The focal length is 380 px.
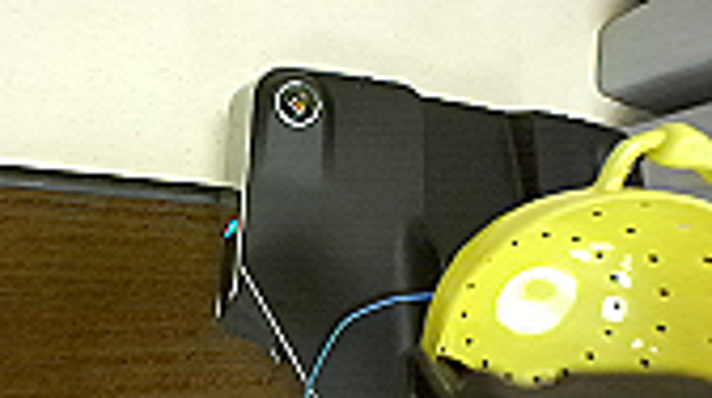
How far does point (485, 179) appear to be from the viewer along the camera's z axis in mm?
591

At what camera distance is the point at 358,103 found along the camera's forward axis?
0.48 metres

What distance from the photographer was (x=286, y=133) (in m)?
0.45

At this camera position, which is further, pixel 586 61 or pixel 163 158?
pixel 586 61

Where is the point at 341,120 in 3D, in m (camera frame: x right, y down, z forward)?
(-0.018, -0.098, 0.477)

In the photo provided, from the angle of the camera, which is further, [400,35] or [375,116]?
[400,35]

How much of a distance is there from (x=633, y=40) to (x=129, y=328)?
128.4cm

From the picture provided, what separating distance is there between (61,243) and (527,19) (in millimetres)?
1050

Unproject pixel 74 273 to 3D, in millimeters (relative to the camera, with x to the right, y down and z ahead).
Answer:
(-452, 119, 616)

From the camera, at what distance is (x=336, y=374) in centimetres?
40.1

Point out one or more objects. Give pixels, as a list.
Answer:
- yellow-green bowl [578,290]

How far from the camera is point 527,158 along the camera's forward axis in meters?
0.61

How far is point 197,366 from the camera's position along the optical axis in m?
0.66

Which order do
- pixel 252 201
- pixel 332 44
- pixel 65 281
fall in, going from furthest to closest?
pixel 332 44, pixel 65 281, pixel 252 201

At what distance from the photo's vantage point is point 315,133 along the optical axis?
0.46m

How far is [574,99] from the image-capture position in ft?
3.22

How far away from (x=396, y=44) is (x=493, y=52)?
0.26m

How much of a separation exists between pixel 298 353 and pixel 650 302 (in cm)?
32.3
